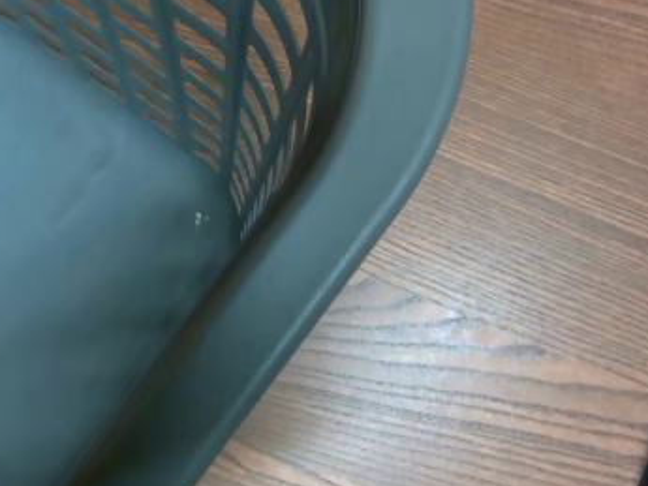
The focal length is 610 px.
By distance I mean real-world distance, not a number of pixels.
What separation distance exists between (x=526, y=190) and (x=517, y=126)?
0.04 meters

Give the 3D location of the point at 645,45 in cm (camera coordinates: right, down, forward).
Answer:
(21.7, -13.3, 42.4)

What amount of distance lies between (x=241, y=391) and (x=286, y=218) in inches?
0.99

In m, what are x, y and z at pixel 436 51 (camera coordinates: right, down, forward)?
(0.017, -0.029, 0.094)

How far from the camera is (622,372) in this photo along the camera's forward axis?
387mm

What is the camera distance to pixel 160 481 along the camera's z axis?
81 millimetres

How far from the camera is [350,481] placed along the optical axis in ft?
1.18

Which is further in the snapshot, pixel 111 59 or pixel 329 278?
pixel 111 59

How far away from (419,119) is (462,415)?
12.45 inches

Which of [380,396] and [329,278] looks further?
[380,396]

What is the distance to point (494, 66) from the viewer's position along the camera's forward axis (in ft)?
1.35

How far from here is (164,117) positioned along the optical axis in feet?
1.13

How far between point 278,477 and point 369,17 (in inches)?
12.48

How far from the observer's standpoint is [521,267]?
39.1 centimetres

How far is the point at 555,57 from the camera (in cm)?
41.7

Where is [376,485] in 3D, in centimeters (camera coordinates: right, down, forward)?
(3.2, 14.7, 36.2)

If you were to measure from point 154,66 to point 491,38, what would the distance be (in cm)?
23.5

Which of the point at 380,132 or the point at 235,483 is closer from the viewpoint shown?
the point at 380,132

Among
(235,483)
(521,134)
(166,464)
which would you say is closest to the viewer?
(166,464)

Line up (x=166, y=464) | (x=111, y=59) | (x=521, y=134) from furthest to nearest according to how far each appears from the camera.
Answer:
(x=521, y=134), (x=111, y=59), (x=166, y=464)

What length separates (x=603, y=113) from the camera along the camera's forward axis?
41.3 cm

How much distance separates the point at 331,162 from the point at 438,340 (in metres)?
0.31

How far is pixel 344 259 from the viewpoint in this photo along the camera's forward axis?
0.287ft
